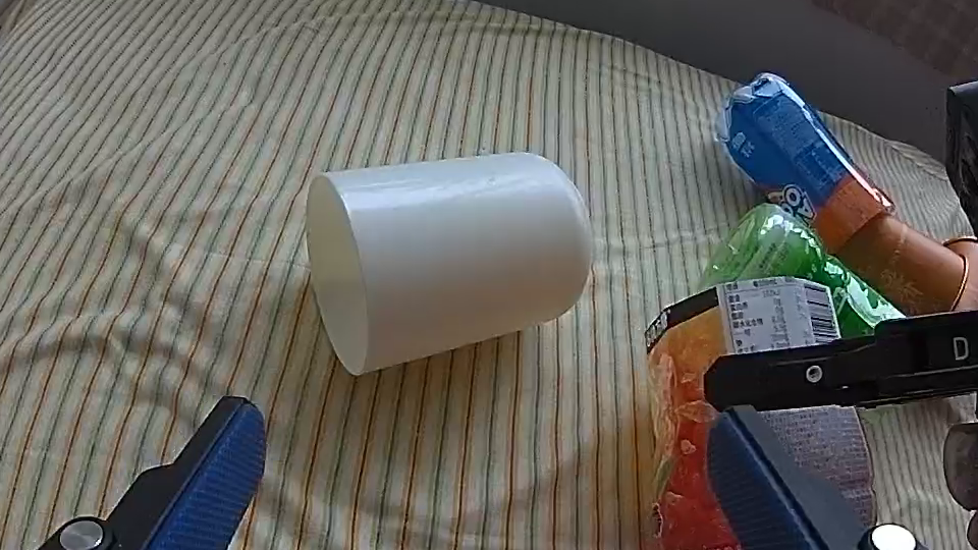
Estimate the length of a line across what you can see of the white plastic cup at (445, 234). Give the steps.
Real size ≈ 6.8 cm
Edges: (425, 161), (475, 343)
Apparent size = √((475 − 425)² + (343 − 161)²) = 189 px
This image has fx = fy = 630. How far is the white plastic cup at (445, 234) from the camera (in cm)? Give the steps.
Distance from the camera = focal length × real size / apparent size = 630 × 6.8 / 189 = 22.7 cm
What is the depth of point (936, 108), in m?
0.597
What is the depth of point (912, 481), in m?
0.276
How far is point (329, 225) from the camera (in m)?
0.217
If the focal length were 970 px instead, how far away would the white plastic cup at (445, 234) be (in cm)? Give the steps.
Distance from the camera = focal length × real size / apparent size = 970 × 6.8 / 189 = 34.9 cm
